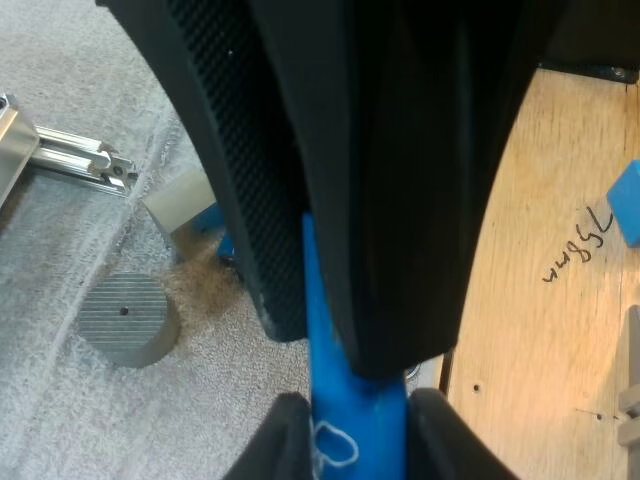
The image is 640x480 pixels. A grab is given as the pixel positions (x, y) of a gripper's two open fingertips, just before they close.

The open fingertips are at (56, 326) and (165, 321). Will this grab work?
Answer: No

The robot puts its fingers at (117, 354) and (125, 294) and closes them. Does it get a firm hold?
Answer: No

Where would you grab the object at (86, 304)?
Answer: [[84, 366], [182, 286]]

